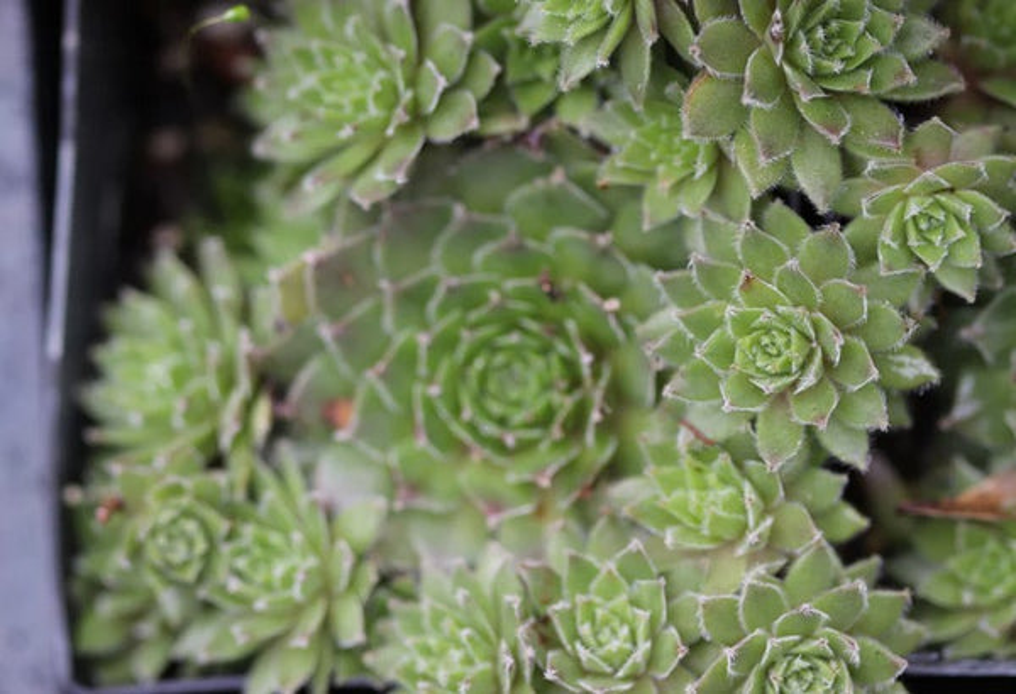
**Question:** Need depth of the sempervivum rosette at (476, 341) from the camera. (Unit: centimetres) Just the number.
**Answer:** 24.5

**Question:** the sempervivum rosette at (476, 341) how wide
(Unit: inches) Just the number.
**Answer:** 2.1

